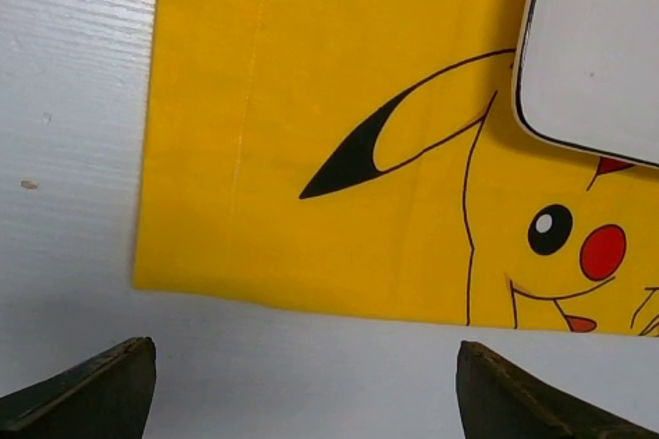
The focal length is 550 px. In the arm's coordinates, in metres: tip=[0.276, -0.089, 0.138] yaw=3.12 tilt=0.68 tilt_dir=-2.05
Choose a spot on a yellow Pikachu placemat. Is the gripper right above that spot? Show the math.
Yellow Pikachu placemat: pixel (343, 166)
Going straight down, the gripper lands at: (226, 258)
Gap right in the picture ≈ 0.058 m
Gap up in the picture ≈ 0.041 m
Picture right, in the arm's axes = (cos(yaw), sin(yaw)) = (cos(3.12), sin(3.12)) = (-1.000, 0.022)
Picture up, in the arm's axes = (-sin(yaw), cos(yaw)) = (-0.022, -1.000)
Move = gap right · picture right + gap up · picture up = 0.058 · (-1.000, 0.022) + 0.041 · (-0.022, -1.000) = (-0.059, -0.040) m
Target = tip + move = (0.276, -0.089) + (-0.059, -0.040) = (0.217, -0.129) m
Length of the move = √((-0.059)² + (-0.040)²) = 0.071 m
Lined up (within 0.02 m)? 0.071 ≥ 0.02, so no
